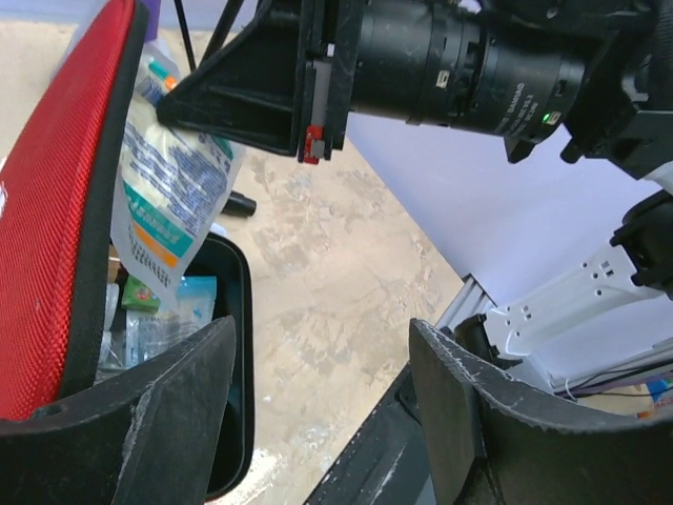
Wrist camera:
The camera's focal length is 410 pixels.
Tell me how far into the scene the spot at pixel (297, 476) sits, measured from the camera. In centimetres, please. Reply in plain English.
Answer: Somewhere near 44.8cm.
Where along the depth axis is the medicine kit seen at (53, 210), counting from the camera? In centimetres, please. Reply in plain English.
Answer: Roughly 12.8cm from the viewpoint.
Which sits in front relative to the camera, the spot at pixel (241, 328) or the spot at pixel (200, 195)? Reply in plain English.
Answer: The spot at pixel (200, 195), I think.
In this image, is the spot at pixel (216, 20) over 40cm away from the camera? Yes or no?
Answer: yes
